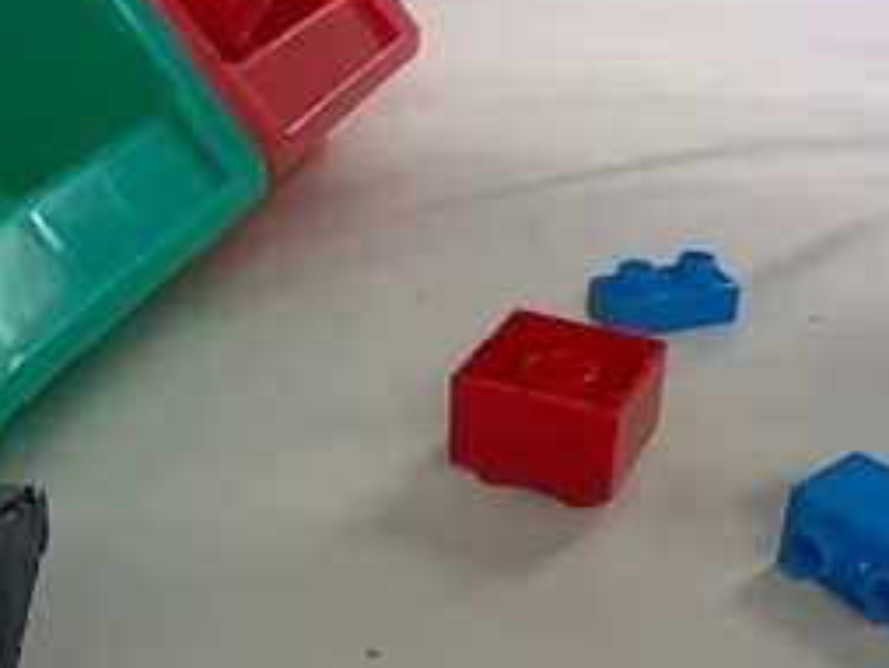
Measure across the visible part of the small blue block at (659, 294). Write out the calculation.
Actual size ≈ 3.4 cm
Endpoints: (588, 304), (737, 285)
Size in the image = √((737 - 588)² + (304 - 285)²) = 150 px
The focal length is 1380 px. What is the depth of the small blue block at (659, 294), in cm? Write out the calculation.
Depth = focal length · actual size / size in the image = 1380 · 3.4 / 150 = 31.3 cm
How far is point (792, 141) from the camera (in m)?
0.42
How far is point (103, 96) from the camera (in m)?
0.31
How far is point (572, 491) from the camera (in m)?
0.26
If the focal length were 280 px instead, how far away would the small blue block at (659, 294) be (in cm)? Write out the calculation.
Depth = focal length · actual size / size in the image = 280 · 3.4 / 150 = 6.3 cm
